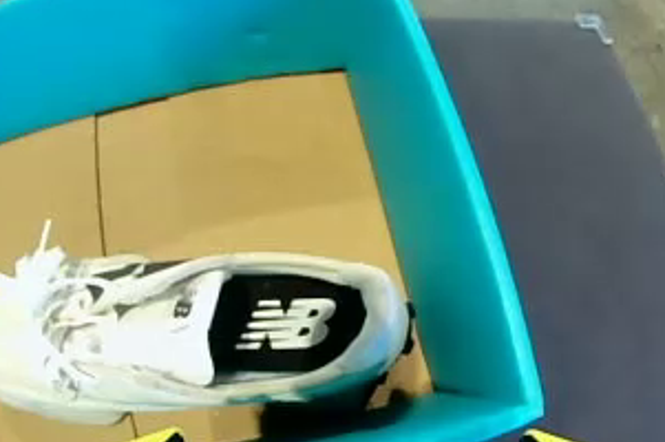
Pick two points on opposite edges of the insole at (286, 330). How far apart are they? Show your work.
Real size: about 4.6 cm
Edge pixels: (286, 275), (286, 372)
Size in the image = 372 - 275 = 97 px
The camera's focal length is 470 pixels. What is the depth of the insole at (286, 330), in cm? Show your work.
Distance = focal length * real size / size in the image = 470 * 4.6 / 97 = 22.3 cm
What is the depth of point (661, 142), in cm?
140.9
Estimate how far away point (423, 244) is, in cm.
27.8
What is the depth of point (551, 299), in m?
0.349
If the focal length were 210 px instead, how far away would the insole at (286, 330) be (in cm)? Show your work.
Distance = focal length * real size / size in the image = 210 * 4.6 / 97 = 10.0 cm
